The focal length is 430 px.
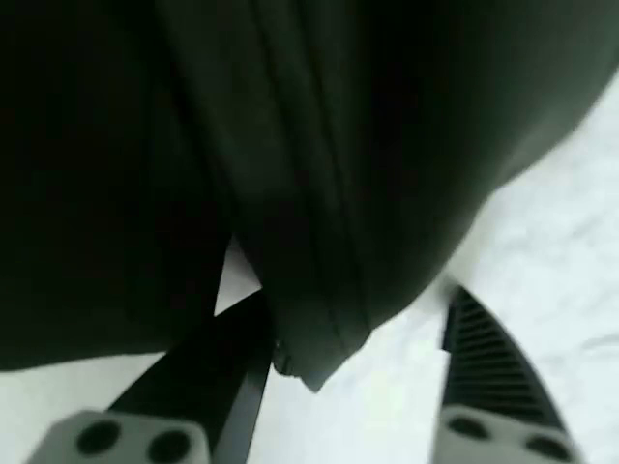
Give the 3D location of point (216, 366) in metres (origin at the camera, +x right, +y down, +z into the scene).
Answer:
(-0.023, 0.030, 0.097)

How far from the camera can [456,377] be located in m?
0.09

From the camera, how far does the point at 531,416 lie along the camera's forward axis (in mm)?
80

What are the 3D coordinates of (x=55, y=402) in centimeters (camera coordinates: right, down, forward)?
(-9.5, 6.1, 15.7)

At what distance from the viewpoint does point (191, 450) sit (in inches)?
2.77

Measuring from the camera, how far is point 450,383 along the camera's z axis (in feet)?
0.30

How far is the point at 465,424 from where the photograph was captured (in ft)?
0.25

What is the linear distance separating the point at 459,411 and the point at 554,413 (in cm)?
1.8

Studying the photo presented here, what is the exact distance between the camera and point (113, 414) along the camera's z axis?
0.251ft

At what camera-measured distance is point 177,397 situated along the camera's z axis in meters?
0.09

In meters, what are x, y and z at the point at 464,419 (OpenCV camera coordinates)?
(0.026, 0.033, 0.078)

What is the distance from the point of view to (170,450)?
7.2cm

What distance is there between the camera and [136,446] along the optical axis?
70 millimetres

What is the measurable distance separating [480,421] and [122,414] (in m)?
0.06
